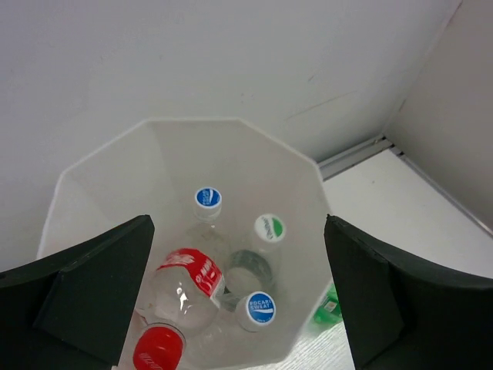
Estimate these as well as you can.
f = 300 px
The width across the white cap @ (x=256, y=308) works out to 3.2 centimetres.
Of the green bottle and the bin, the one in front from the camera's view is the bin.
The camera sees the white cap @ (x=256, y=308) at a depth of 22.8 centimetres.
